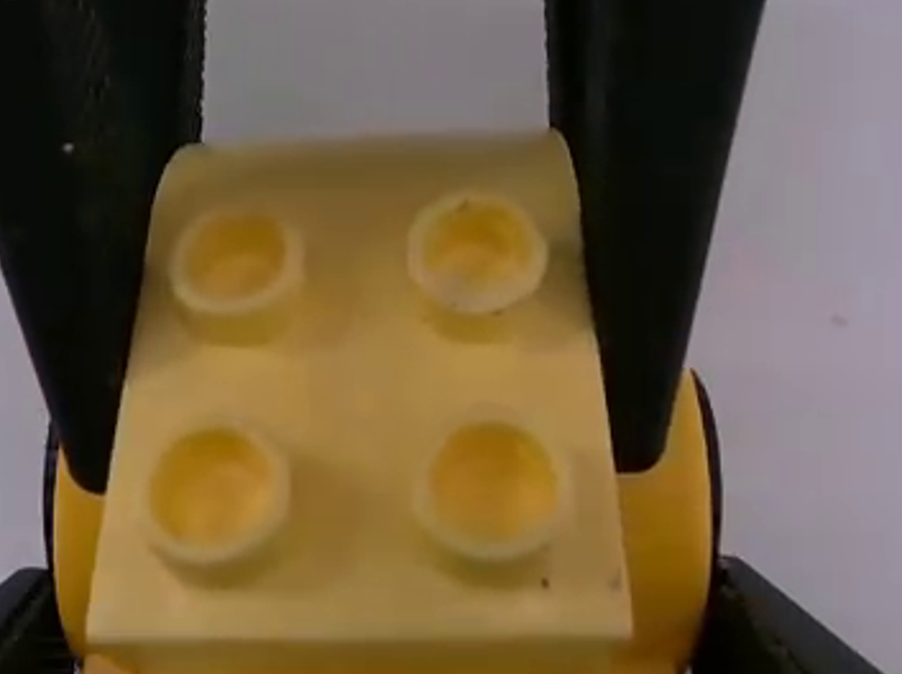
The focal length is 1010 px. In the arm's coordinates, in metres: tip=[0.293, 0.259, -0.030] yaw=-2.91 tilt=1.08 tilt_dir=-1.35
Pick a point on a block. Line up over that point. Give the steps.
Block: at (361, 494)
Where the gripper would land: (375, 624)
Error right in the image ~ 0.000 m
Error up in the image ~ -0.002 m
Image right, in the arm's axes = (cos(yaw), sin(yaw)) = (cos(-2.91), sin(-2.91)) = (-0.973, -0.230)
Image up, in the arm's axes = (-sin(yaw), cos(yaw)) = (0.230, -0.973)
Move = error right * image right + error up * image up = 0.000 * (-0.973, -0.230) + (-0.002) * (0.230, -0.973) = (0.000, 0.002) m
New position = tip + move = (0.293, 0.259) + (0.000, 0.002) = (0.293, 0.261) m
Distance to move = sqrt(0.000**2 + 0.002**2) = 0.002 m
Lined up before moving (within 0.02 m)? 0.002 < 0.02, so yes
